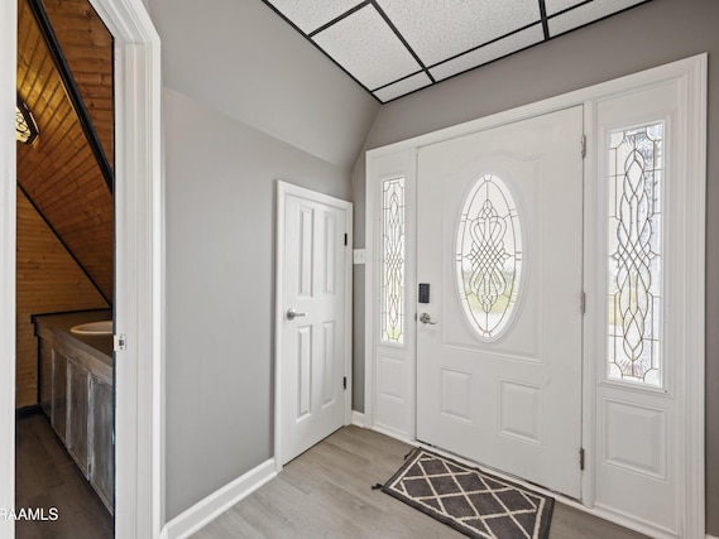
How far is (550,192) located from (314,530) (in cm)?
224

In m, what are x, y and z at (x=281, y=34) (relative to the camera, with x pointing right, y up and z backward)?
(-0.43, 1.26, -1.72)

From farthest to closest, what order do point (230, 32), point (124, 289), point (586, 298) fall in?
1. point (586, 298)
2. point (230, 32)
3. point (124, 289)

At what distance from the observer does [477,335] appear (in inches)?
85.6

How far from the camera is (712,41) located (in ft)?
5.11

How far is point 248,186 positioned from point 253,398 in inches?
50.3

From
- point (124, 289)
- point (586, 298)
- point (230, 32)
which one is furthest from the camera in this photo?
point (586, 298)

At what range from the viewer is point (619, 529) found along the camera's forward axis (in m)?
1.69

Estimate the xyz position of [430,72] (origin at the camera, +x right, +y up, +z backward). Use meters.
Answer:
(0.48, 1.34, -2.21)

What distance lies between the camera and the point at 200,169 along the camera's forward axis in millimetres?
1632

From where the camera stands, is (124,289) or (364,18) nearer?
(124,289)

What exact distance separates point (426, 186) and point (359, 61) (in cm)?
93

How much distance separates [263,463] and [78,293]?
245cm

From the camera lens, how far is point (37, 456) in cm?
207

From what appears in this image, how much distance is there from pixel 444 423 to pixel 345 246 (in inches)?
60.0

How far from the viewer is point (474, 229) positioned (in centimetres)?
221

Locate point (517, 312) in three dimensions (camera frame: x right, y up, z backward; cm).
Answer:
(98, -27, -204)

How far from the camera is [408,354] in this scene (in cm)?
246

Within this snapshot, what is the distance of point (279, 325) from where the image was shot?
6.81 feet

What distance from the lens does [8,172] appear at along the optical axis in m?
0.58

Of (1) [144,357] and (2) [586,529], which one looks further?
(2) [586,529]

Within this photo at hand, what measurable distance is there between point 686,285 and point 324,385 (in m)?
2.18

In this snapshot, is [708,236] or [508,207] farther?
[508,207]
